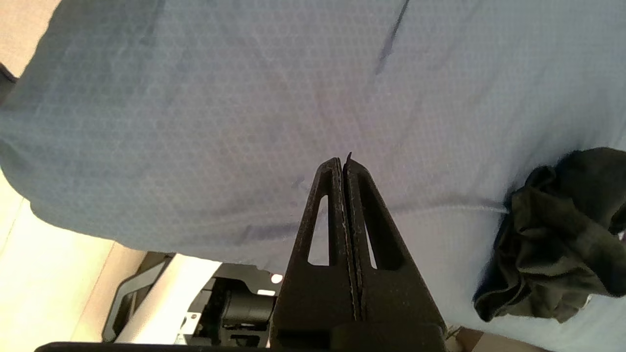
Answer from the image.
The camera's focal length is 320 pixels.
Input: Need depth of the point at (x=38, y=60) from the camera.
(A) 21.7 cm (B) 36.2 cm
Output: A
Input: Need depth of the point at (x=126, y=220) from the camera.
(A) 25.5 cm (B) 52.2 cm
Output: A
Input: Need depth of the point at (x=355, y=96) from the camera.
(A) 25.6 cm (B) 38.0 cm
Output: A
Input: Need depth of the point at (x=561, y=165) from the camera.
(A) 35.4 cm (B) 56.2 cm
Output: A
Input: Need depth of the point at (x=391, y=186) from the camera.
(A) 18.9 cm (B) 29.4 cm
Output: B
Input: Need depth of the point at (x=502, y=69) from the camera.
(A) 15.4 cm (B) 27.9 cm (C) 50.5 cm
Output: B
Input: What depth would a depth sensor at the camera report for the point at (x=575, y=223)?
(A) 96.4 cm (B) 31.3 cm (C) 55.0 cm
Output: B
